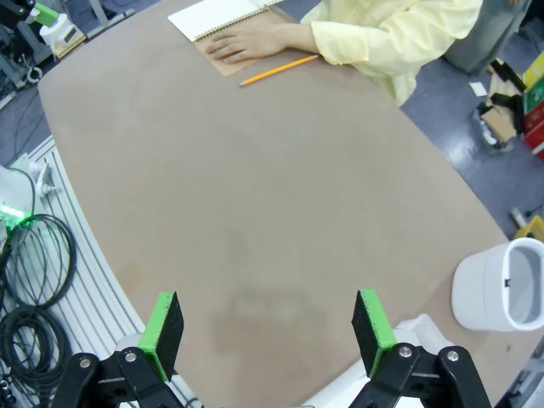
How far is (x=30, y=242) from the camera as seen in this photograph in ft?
1.950

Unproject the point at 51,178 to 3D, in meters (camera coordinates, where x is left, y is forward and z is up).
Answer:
(0.572, 0.652, 0.088)

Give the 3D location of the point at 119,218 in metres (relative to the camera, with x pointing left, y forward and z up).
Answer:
(0.257, 0.476, -0.010)

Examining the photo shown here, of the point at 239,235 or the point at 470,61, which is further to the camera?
the point at 470,61

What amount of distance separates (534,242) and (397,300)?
0.239m

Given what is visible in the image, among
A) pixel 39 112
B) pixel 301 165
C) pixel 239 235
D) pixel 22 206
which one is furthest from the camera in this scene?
pixel 39 112

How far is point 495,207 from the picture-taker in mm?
1484

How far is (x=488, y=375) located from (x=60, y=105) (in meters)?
1.025

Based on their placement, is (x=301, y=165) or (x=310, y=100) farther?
(x=310, y=100)

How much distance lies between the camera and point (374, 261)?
46.3cm

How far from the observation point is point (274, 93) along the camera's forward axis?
1.811ft

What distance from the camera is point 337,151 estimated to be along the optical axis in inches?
20.41

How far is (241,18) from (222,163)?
385 mm

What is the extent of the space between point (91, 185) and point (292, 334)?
0.428 m

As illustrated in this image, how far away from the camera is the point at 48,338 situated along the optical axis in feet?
1.720

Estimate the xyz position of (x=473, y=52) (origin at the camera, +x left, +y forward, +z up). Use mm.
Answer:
(-1358, 1560, 1076)

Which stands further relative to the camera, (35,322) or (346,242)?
(35,322)

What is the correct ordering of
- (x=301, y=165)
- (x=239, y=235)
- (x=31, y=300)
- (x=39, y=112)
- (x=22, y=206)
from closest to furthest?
(x=239, y=235) → (x=301, y=165) → (x=31, y=300) → (x=22, y=206) → (x=39, y=112)

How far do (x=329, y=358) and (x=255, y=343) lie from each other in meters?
0.112

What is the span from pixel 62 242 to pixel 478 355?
0.885 metres

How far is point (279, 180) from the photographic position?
49.9 cm

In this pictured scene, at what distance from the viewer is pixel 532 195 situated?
1516mm

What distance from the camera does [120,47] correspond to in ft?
1.961
